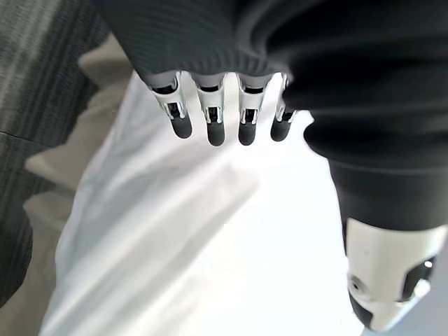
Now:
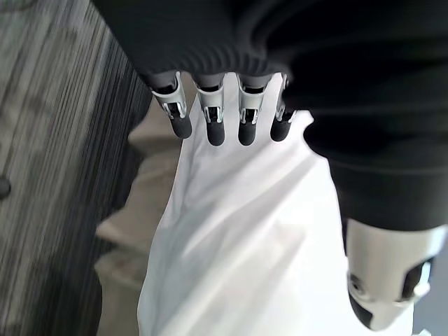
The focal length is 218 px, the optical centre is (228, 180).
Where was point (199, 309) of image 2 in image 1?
[120, 250]
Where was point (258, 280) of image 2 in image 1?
[196, 226]
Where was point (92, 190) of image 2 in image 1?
[37, 127]
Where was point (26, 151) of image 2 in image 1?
out of view
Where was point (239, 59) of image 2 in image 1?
on the gripper
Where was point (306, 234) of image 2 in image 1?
[258, 184]
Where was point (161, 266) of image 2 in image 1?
[85, 201]
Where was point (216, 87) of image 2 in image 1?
on the gripper
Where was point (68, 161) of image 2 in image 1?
[11, 86]
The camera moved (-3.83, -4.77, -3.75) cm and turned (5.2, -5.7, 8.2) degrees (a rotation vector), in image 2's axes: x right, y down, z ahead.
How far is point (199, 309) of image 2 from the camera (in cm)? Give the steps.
Match in image 1: (120, 250)
Lens distortion: small
Corrected for the turn = (120, 250) rotated by (-5.2, 5.7, -8.2) degrees = (155, 282)
Disparity in x = 155 − 199 = -44 px
Pixels from centre = 155 − 228 = -73 px
Depth = (focal length × move right − pixels from centre × move ahead) / disparity = (218 × (-3.83) − (-73) × (-3.75)) / (-44) = (-834.94 − 273.75) / (-44) = -1108.69 / (-44) = 25.2 cm
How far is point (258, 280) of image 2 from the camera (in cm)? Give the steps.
Match in image 1: (196, 226)
Lens distortion: small
Corrected for the turn = (196, 226) rotated by (-5.2, 5.7, -8.2) degrees = (226, 249)
Disparity in x = 226 − 258 = -32 px
Pixels from centre = 226 − 228 = -2 px
Depth = (focal length × move right − pixels from centre × move ahead) / disparity = (218 × (-3.83) − (-2) × (-3.75)) / (-32) = (-834.94 − 7.5) / (-32) = -842.44 / (-32) = 26.3 cm
